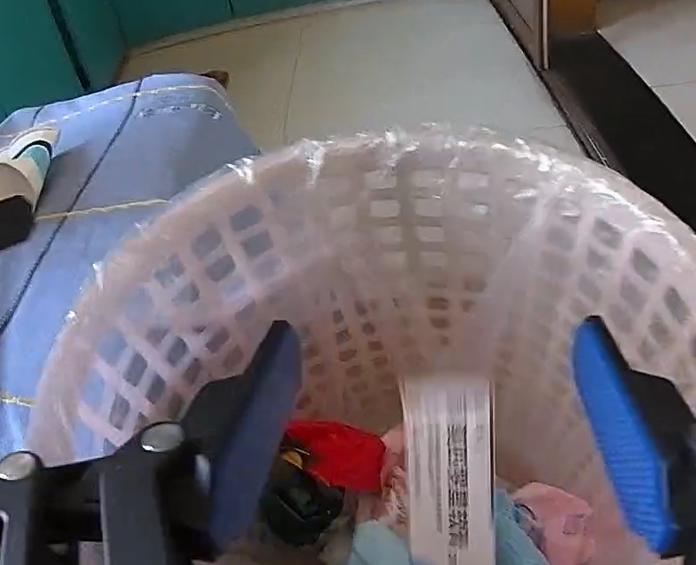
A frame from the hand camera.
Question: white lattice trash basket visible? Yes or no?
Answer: Yes

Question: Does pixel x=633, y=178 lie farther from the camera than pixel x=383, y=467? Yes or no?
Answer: Yes

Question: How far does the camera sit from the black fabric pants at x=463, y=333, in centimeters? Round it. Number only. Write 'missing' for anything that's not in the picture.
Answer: missing

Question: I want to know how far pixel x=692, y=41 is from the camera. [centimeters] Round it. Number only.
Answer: 115

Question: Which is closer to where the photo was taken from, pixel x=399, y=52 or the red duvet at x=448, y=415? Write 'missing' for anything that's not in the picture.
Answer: missing

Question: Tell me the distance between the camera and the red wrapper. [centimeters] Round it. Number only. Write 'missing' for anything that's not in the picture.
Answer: 33

